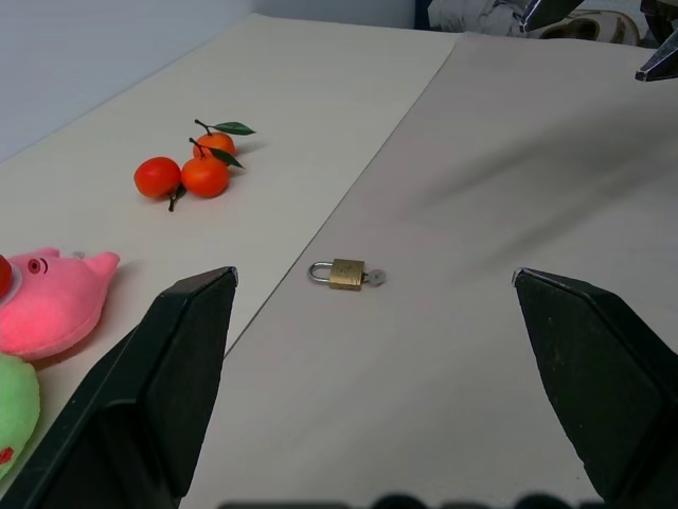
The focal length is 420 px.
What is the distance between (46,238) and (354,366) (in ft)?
0.986

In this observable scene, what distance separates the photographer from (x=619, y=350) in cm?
6.8

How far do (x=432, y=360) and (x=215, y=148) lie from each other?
0.277 m

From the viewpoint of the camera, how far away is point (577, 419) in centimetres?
7.9

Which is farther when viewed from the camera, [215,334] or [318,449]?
[318,449]

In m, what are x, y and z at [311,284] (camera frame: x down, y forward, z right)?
(0.020, 0.303, -0.019)

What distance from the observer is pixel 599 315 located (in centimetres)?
7.3

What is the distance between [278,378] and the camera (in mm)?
253

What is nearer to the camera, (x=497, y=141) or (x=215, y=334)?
(x=215, y=334)

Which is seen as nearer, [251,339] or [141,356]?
[141,356]

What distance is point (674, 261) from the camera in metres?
0.291

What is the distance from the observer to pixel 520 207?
34.3cm

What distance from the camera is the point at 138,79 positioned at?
612 millimetres

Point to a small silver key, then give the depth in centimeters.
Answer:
[376,278], 30.0 centimeters

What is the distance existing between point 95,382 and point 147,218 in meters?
0.343

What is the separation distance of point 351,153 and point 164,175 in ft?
0.586

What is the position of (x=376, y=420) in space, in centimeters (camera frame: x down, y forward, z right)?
(9.0, 23.0, 2.1)

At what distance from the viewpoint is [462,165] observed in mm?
390
